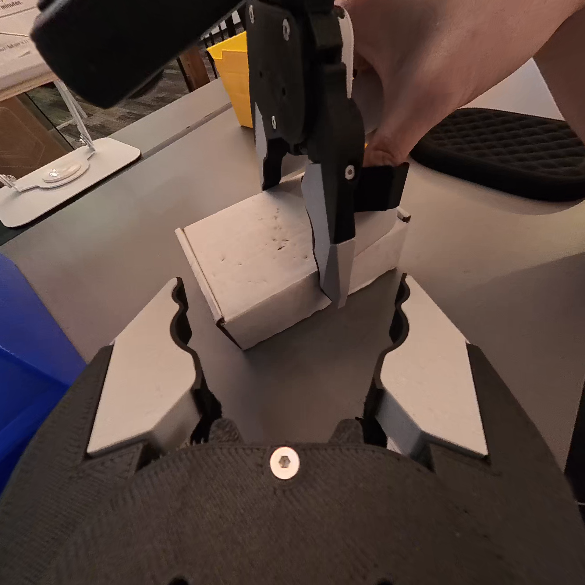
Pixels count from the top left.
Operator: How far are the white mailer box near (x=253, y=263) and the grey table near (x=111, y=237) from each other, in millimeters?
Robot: ~243 mm
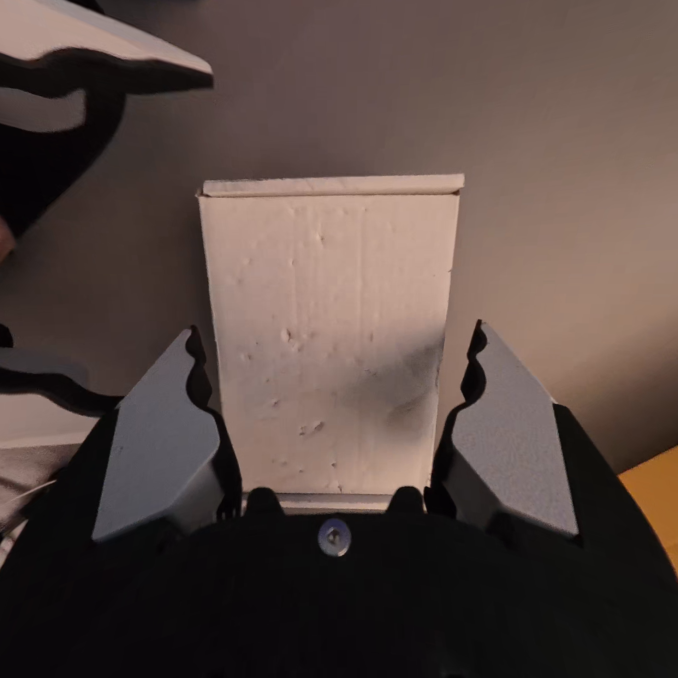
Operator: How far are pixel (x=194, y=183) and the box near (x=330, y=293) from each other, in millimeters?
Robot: ~111 mm
